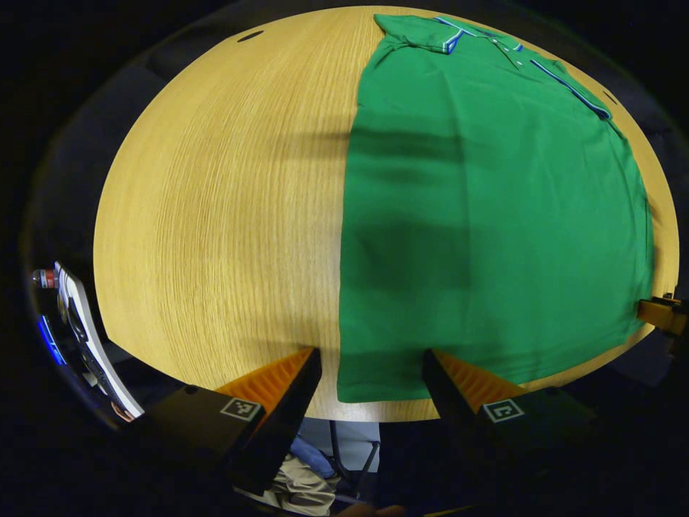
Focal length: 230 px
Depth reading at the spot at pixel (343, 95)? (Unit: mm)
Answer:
145 mm
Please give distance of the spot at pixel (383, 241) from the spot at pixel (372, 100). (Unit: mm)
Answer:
130 mm
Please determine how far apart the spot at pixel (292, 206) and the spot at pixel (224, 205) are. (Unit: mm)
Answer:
55 mm
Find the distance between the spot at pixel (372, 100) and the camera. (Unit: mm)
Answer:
139 mm
